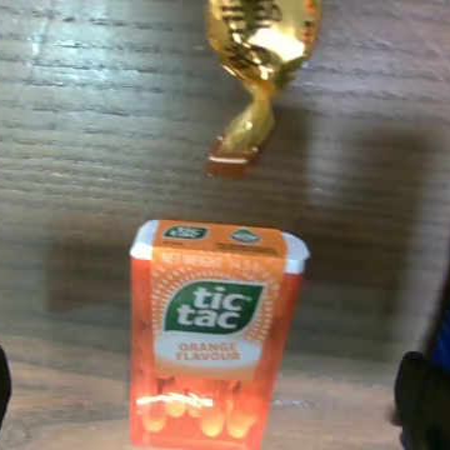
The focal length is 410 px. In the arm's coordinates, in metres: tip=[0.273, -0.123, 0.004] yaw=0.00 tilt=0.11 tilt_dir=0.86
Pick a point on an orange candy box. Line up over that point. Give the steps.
Orange candy box: at (216, 333)
Spot straight below the gripper: (194, 375)
Gap right in the image ≈ 0.005 m
Gap up in the image ≈ 0.014 m
Image right, in the arm's axes = (cos(yaw), sin(yaw)) = (cos(0.00), sin(0.00)) = (1.000, 0.000)
Image up, in the arm's axes = (-sin(yaw), cos(yaw)) = (0.000, 1.000)
Move = gap right · image right + gap up · image up = 0.005 · (1.000, 0.000) + 0.014 · (0.000, 1.000) = (0.005, 0.014) m
Goal = tip + move = (0.273, -0.123) + (0.005, 0.014) = (0.278, -0.109) m
Length of the move = √(0.005² + 0.014²) = 0.015 m
Lined up to begin with (within 0.02 m)? 0.015 < 0.02, so yes
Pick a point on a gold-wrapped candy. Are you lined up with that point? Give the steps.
Gold-wrapped candy: at (259, 38)
Spot straight below the gripper: (194, 375)
Gap right in the image ≈ 0.012 m
Gap up in the image ≈ 0.074 m
Image right, in the arm's axes = (cos(yaw), sin(yaw)) = (cos(0.00), sin(0.00)) = (1.000, 0.000)
Image up, in the arm's axes = (-sin(yaw), cos(yaw)) = (0.000, 1.000)
Move = gap right · image right + gap up · image up = 0.012 · (1.000, 0.000) + 0.074 · (0.000, 1.000) = (0.012, 0.074) m
Goal = tip + move = (0.273, -0.123) + (0.012, 0.074) = (0.285, -0.049) m
Length of the move = √(0.012² + 0.074²) = 0.075 m
Lined up (within 0.02 m)? 0.075 ≥ 0.02, so no
